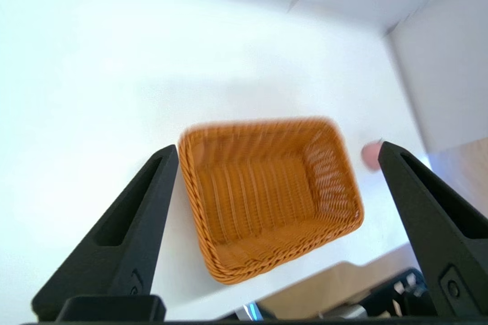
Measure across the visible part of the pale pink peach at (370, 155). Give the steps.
True span ≈ 7.0 cm
Opposite edges: (369, 170), (372, 141)
Apparent span = √((372 − 369)² + (170 − 141)²) = 29 px
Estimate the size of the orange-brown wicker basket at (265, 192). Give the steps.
True span ≈ 20.5 cm
Opposite edges: (256, 121), (289, 261)
Apparent span = √((289 − 256)² + (261 − 121)²) = 144 px
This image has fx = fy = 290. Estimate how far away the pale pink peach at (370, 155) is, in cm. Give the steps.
Depth = focal length × true span / apparent span = 290 × 7.0 / 29 = 70.0 cm
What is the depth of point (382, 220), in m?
0.68
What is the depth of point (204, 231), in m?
0.34
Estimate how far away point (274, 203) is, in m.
0.51
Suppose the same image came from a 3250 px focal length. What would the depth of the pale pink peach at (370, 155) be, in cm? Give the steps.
Depth = focal length × true span / apparent span = 3250 × 7.0 / 29 = 784.5 cm
